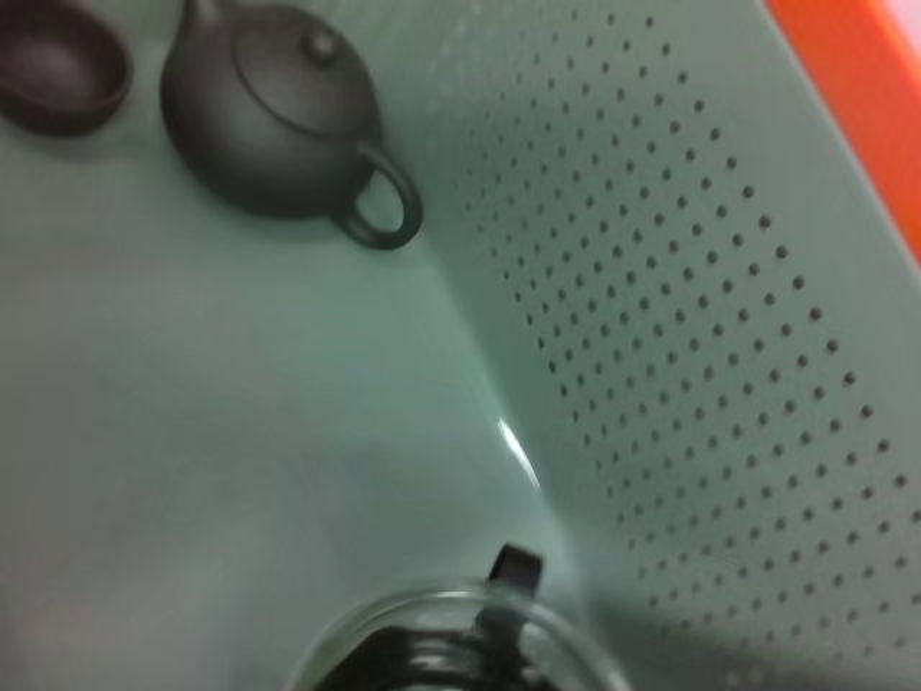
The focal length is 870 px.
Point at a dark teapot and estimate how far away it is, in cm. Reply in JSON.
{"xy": [266, 94], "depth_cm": 29.2}
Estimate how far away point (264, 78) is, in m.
0.293
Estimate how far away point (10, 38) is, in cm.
27.9
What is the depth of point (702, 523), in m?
0.289
